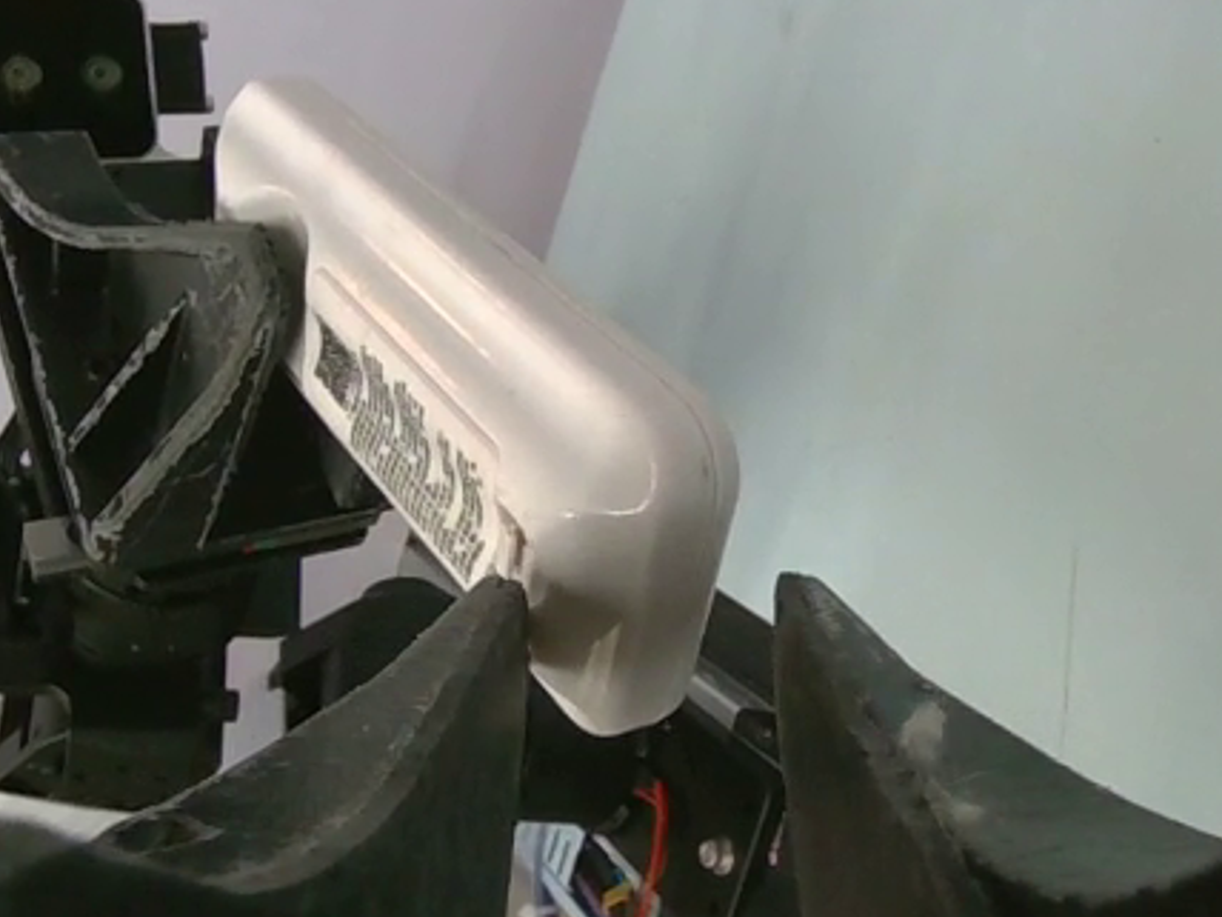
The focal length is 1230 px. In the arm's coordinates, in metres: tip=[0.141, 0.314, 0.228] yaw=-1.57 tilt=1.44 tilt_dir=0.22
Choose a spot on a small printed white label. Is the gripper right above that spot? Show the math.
Small printed white label: pixel (429, 475)
Spot straight below the gripper: (650, 608)
Offset right in the picture ≈ -0.020 m
Offset up in the picture ≈ 0.020 m
Picture right, in the arm's axes = (cos(yaw), sin(yaw)) = (cos(-1.57), sin(-1.57)) = (0.001, -1.000)
Picture up, in the arm's axes = (-sin(yaw), cos(yaw)) = (1.000, 0.001)
Move = offset right × picture right + offset up × picture up = -0.020 × (0.001, -1.000) + 0.020 × (1.000, 0.001) = (0.020, 0.020) m
Goal = tip + move = (0.141, 0.314) + (0.020, 0.020) = (0.161, 0.334) m
Length of the move = √(0.020² + 0.020²) = 0.028 m
Lined up (within 0.02 m)? 0.028 ≥ 0.02, so no
